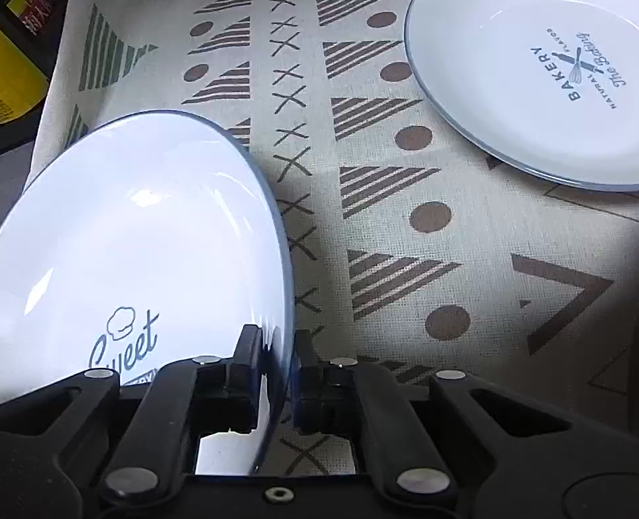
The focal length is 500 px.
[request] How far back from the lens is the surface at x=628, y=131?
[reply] About 193 mm from the camera.
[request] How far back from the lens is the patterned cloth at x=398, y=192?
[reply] About 216 mm from the camera.
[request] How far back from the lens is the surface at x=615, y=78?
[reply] About 206 mm from the camera.
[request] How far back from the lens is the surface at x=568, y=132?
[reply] About 203 mm from the camera.
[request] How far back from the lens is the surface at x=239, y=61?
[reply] About 279 mm from the camera.
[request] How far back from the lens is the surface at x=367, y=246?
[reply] About 211 mm from the camera.
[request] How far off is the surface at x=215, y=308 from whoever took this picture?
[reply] Depth: 177 mm.
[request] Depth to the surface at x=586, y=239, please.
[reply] Approximately 185 mm.
